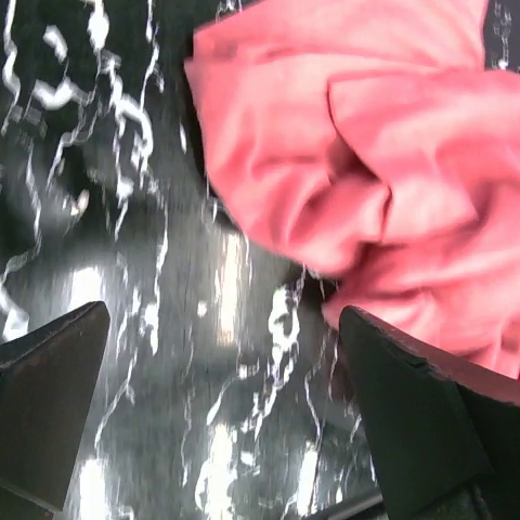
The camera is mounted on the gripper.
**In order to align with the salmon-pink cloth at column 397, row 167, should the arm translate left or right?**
Right

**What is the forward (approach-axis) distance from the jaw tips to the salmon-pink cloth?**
~11.3cm

